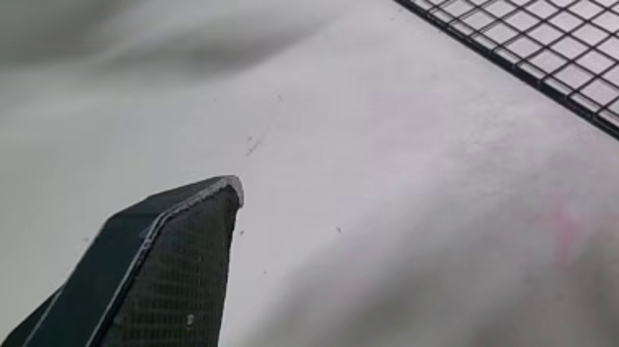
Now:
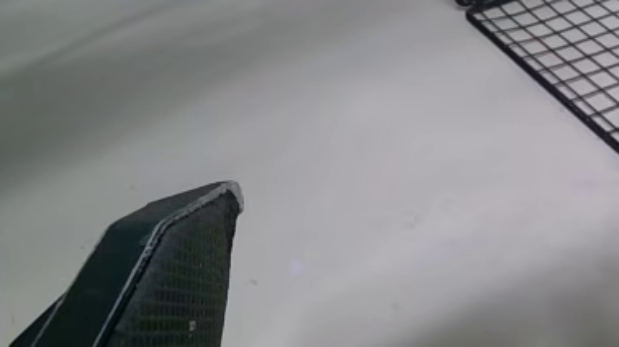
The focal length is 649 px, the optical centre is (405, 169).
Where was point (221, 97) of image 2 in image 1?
[36, 60]
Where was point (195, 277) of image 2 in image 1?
on the gripper
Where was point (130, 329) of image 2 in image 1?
on the gripper
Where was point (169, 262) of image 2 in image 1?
on the gripper
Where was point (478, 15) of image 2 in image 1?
out of view
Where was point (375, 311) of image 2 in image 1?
hidden
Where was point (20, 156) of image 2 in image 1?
out of view
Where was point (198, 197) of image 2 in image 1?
on the gripper
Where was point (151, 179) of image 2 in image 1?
out of view
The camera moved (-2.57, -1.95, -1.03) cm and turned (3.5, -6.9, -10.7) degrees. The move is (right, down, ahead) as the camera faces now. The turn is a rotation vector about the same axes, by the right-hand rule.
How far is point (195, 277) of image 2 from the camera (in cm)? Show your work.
Same point in image 1: it moves with the camera, so can't triangulate
Estimated depth ≈ 8.2 cm
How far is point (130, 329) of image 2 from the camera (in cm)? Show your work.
Same point in image 1: it moves with the camera, so can't triangulate
Estimated depth ≈ 6.5 cm
